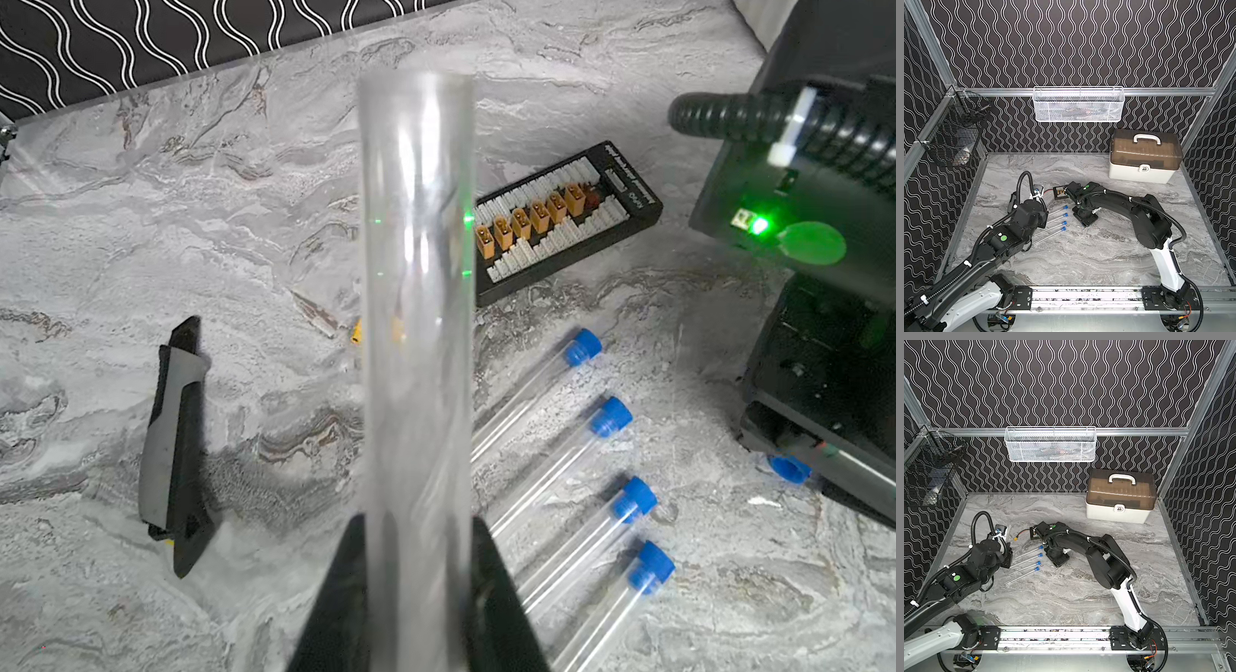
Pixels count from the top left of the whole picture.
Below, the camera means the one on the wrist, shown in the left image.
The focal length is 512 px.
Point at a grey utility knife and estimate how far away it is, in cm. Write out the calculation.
Location: (180, 441)
Endpoints: (167, 342), (183, 576)
Size in pixels = √((183 − 167)² + (576 − 342)²) = 235 px
True size ≈ 13.7 cm
Distance = focal length × true size ÷ size in pixels = 512 × 13.7 ÷ 235 = 29.8 cm
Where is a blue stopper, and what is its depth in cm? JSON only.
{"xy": [611, 415], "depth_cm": 28.9}
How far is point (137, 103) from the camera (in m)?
0.512
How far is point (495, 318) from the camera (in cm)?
34.1
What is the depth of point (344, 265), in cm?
37.9
